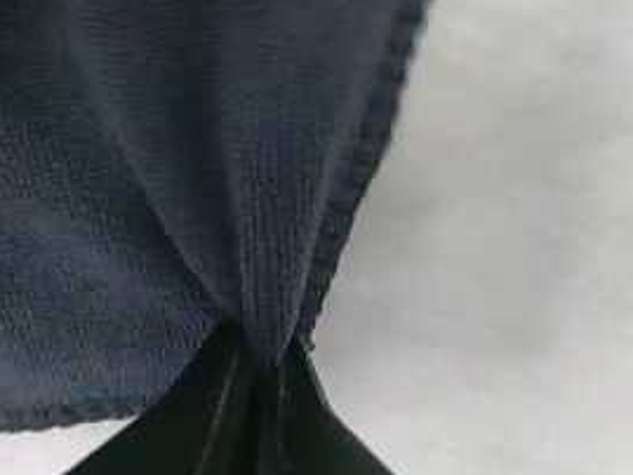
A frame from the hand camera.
The straight-line distance between the surface at column 267, row 375 and the surface at column 624, row 290 is 66 millimetres.
Of the surface at column 267, row 375 and the surface at column 601, row 469, the more remote from the camera is the surface at column 601, row 469.
By my estimate, the surface at column 598, row 179 is 140 millimetres from the camera.
